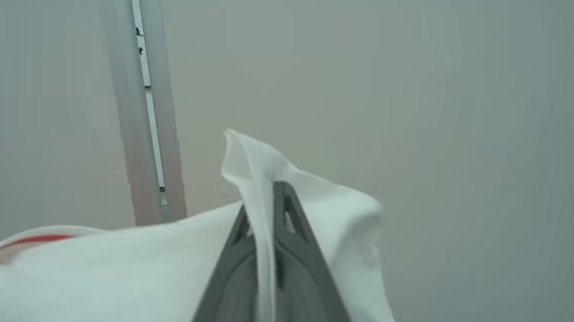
> Where along the depth axis is the point at (441, 25), counting from the camera? Answer in inches.
18.1 inches
> What is the direct line distance between the point at (514, 111) and the point at (358, 98)? Answer in inches.
8.1 inches
> What's the z-distance of the point at (431, 257) from the camera? Answer in inches.
19.4 inches
